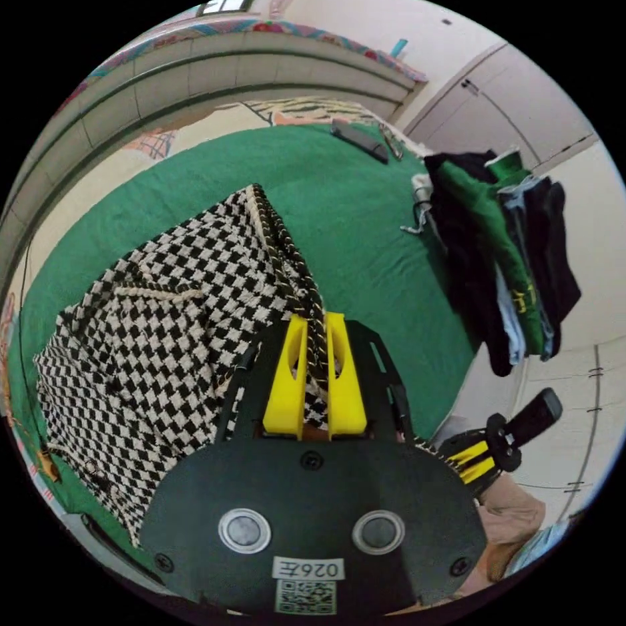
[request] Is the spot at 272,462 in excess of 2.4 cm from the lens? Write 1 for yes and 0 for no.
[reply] 1
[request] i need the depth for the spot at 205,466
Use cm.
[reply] Approximately 4.0 cm.
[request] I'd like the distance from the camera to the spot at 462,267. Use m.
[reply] Approximately 0.283 m.
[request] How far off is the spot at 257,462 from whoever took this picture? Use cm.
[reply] Approximately 4.3 cm.
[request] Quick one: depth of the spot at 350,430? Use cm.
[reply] Approximately 6.0 cm.
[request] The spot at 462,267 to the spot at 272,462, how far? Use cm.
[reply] Approximately 40.1 cm.
